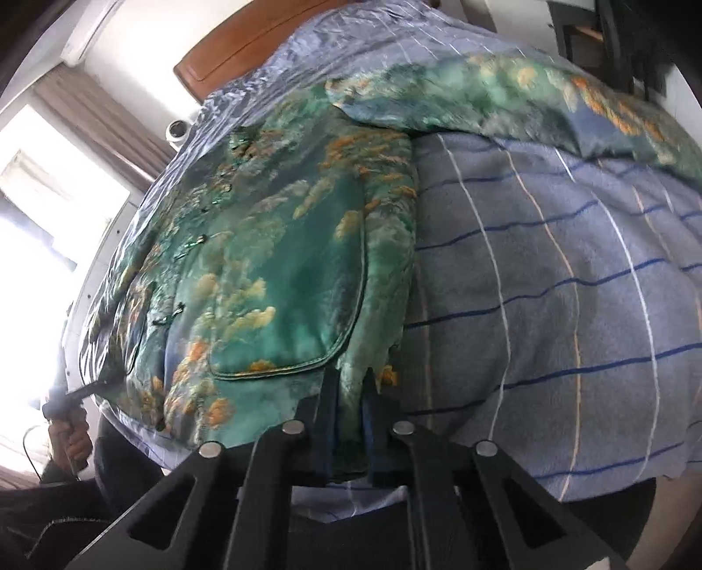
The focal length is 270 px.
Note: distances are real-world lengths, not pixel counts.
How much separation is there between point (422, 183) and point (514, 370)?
0.505ft

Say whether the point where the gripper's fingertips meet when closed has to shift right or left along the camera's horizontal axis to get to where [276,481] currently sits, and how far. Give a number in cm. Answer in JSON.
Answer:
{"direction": "left", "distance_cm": 1.8}

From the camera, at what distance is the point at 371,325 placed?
0.399 ft

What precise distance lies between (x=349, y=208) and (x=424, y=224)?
0.05 metres

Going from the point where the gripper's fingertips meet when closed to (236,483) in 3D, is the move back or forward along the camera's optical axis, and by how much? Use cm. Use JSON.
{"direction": "back", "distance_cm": 6.8}

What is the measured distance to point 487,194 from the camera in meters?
0.17

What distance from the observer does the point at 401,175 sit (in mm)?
180

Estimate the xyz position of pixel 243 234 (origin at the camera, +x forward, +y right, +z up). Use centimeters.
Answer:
(22.7, -9.3, 6.2)

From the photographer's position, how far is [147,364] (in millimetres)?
256

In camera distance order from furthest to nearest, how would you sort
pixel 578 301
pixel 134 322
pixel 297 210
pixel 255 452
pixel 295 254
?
pixel 134 322 > pixel 297 210 > pixel 295 254 > pixel 578 301 > pixel 255 452

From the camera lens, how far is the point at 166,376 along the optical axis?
0.744 ft

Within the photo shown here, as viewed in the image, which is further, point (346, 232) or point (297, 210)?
point (297, 210)

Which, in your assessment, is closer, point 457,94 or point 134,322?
point 457,94

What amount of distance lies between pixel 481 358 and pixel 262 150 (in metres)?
0.41

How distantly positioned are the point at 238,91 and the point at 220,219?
1489mm

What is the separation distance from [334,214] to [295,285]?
0.177 feet

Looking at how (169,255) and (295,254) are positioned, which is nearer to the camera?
(295,254)

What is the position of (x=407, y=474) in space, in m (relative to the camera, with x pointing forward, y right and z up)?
(0.063, 0.017, -0.048)

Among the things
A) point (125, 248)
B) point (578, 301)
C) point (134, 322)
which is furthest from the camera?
point (125, 248)

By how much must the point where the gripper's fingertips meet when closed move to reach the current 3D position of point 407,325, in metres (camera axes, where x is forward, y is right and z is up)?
(0.026, 0.035, 0.023)

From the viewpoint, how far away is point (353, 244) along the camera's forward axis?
146 millimetres

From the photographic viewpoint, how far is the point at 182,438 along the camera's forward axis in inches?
6.97

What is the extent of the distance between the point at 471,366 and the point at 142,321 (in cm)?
40.8

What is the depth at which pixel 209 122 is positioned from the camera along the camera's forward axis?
44.22 inches

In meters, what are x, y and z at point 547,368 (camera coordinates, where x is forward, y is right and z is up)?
(0.107, 0.102, -0.033)

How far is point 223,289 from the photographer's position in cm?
20.6

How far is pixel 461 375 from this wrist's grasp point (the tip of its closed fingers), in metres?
0.06
